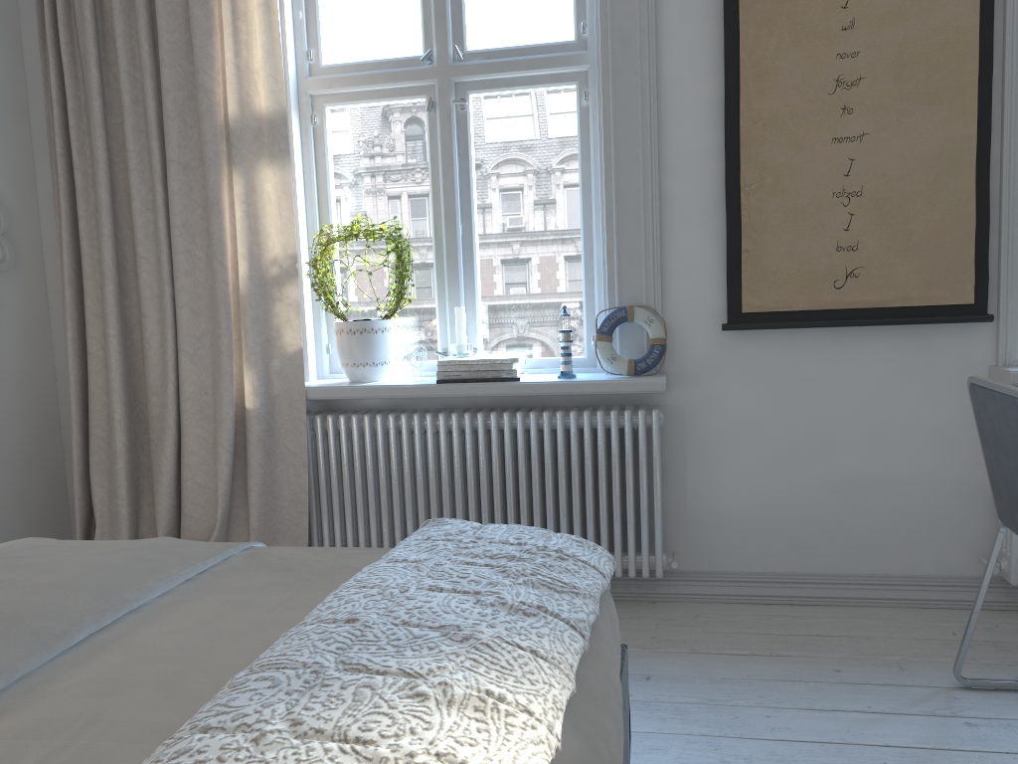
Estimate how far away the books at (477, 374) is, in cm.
294.5
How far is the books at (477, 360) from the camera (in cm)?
293.1
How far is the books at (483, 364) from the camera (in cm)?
293.4
